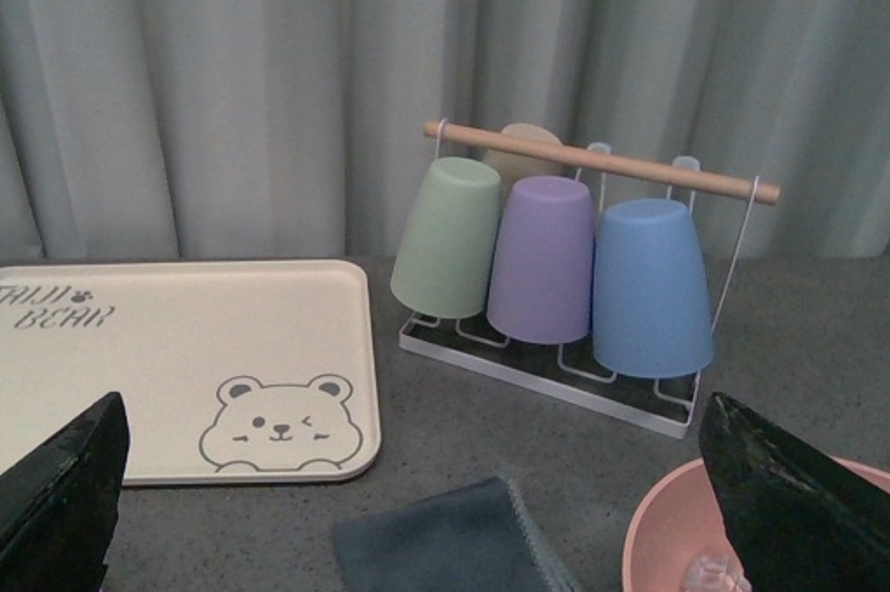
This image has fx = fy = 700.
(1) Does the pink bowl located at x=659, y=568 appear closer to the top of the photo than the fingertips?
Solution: no
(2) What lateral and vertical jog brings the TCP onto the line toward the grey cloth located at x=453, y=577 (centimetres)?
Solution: right: 5.4 cm, down: 28.6 cm
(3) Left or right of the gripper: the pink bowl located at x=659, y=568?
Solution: right
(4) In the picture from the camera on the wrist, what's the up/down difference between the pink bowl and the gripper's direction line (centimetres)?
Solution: down: 24.1 cm
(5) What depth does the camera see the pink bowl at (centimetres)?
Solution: about 34.6 cm
